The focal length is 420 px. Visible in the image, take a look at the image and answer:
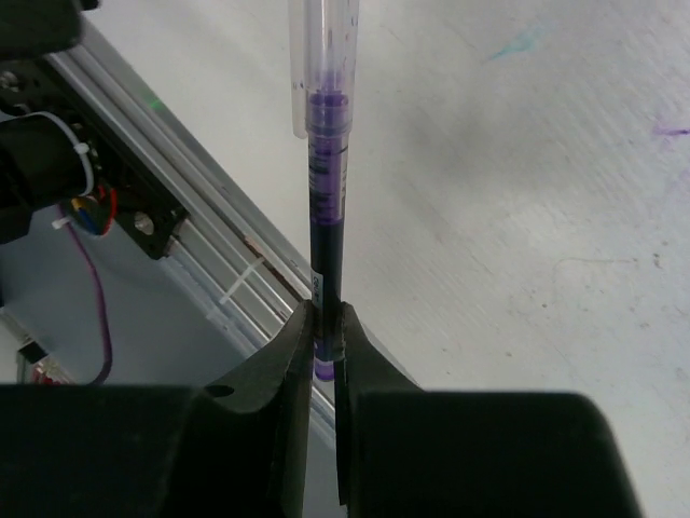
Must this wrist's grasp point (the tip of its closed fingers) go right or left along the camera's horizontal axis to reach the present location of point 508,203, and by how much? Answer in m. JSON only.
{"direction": "right", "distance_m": 0.081}

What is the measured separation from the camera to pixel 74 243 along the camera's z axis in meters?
0.426

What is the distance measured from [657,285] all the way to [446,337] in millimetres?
107

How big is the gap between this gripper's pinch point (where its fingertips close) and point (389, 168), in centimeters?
9.7

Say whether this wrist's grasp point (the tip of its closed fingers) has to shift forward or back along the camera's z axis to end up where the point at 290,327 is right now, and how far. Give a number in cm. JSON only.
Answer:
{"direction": "back", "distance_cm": 3.1}

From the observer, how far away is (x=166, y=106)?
0.272 meters

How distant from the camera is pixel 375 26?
184 mm

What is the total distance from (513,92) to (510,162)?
29mm

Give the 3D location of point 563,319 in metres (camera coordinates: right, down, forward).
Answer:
(0.108, 0.027, 0.207)

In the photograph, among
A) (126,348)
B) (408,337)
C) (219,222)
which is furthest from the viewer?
(126,348)

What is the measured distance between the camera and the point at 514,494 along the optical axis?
30mm

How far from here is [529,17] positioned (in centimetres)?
15.6

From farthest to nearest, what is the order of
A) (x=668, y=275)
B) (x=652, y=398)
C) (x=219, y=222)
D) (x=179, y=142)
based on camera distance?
(x=219, y=222) > (x=179, y=142) > (x=652, y=398) > (x=668, y=275)

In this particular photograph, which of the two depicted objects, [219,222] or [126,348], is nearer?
[219,222]

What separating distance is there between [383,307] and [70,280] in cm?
39.7

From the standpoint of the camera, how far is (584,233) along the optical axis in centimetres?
18.3

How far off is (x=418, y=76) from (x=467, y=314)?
12.6cm

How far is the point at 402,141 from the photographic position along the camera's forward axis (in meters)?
0.204

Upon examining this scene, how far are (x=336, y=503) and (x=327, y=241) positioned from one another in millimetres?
390

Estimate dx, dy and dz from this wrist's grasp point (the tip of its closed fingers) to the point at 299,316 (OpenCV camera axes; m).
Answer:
(-0.008, -0.001, -0.020)

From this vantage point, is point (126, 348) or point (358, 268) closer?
point (358, 268)

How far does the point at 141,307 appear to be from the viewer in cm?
42.4

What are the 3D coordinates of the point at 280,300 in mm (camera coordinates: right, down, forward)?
(-48, 26, 315)

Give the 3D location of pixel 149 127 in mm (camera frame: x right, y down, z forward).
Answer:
(-137, -96, 293)

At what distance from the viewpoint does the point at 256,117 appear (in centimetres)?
24.0

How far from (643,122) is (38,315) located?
70.1cm

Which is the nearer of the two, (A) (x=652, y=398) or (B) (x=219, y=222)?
(A) (x=652, y=398)
